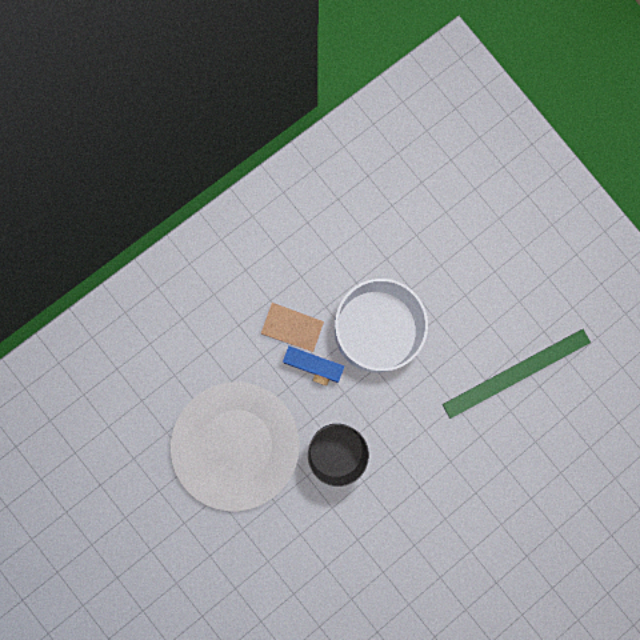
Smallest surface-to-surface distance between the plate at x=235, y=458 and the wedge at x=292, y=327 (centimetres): 6.3
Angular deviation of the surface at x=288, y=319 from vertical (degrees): 76
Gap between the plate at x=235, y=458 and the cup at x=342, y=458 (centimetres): 1.2
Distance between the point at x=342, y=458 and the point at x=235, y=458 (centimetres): 13.2
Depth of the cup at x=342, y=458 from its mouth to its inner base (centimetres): 8.8
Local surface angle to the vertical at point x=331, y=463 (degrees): 90
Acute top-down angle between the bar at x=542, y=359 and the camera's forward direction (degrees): 60
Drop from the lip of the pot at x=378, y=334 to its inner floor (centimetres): 8.0
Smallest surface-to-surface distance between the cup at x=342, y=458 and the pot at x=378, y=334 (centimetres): 6.9
